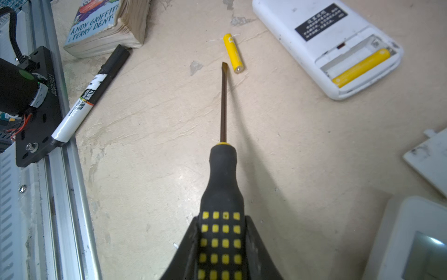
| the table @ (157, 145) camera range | 16.7 cm. |
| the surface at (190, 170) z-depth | 14.9 cm. |
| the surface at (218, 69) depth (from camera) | 17.0 cm. |
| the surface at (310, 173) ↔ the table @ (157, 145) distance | 14.5 cm. |
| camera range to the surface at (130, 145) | 17.7 cm. |
